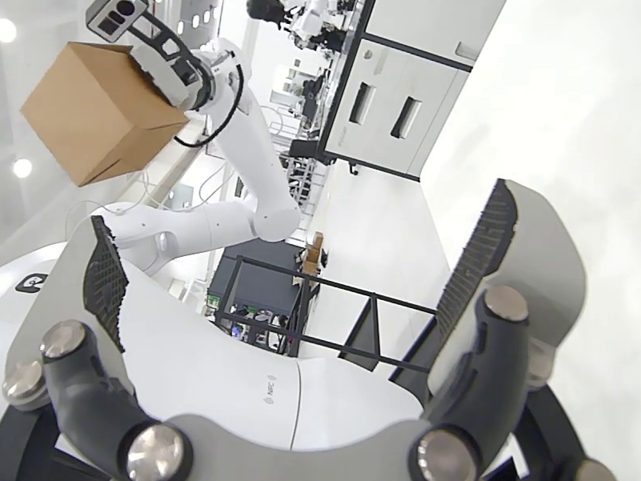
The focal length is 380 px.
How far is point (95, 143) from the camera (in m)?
0.28
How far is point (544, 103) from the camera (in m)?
0.48
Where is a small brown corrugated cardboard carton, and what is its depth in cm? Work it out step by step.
Pixel: (95, 109)
Edges: (50, 151), (144, 74)
Apparent span = sqrt((144 - 50)**2 + (151 - 74)**2) = 122 px
True span ~ 9.4 cm
Distance from the camera = focal length * true span / apparent span = 380 * 9.4 / 122 = 29.3 cm
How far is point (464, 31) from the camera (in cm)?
95.3
